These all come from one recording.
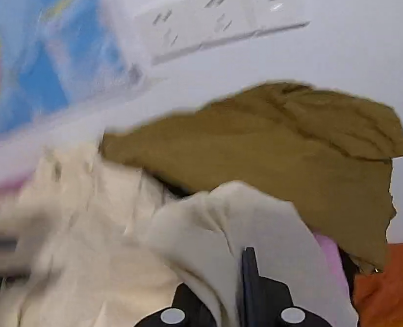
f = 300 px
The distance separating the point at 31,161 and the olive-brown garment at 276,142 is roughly 21 in.
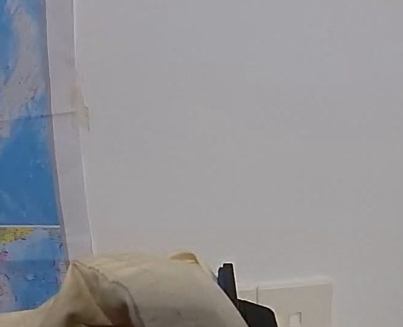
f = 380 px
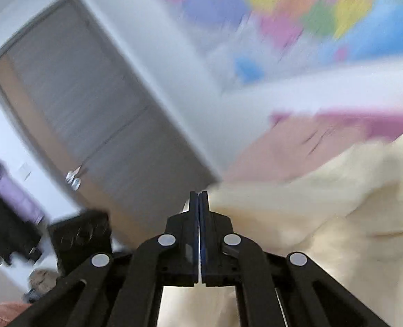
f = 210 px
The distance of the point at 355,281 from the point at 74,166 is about 61 in.
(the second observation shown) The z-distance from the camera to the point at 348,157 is 13 in.
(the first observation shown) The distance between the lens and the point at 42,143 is 23 in.
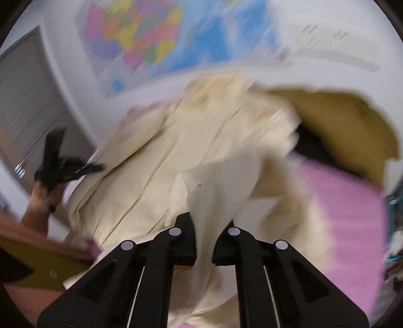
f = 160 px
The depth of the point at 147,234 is 9 in.
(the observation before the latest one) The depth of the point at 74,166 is 51 in.
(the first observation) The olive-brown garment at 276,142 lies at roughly 15 in from the camera.
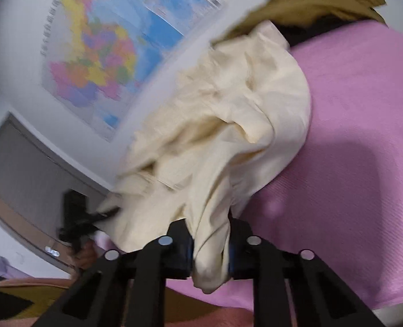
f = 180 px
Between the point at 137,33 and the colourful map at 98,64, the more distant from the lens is the colourful map at 98,64.
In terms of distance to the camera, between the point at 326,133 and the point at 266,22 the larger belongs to the point at 266,22.
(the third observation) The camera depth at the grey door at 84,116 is 50 in.
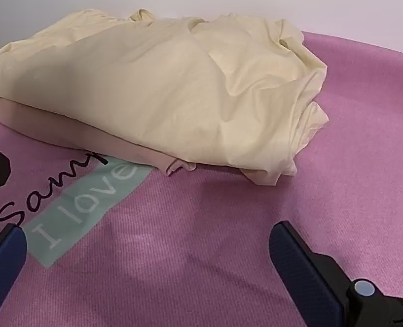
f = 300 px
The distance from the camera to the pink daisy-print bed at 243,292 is 6 in.
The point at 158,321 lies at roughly 6 in from the camera.
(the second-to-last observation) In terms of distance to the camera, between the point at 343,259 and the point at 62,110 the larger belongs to the point at 62,110.
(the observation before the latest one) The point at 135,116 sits 31 in from the camera.
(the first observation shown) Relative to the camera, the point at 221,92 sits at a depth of 19 in.
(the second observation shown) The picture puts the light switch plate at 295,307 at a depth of 14 in.
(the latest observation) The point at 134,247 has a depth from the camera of 7 in.
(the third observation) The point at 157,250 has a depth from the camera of 3 in.
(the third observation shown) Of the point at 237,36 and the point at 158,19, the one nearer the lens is the point at 237,36.
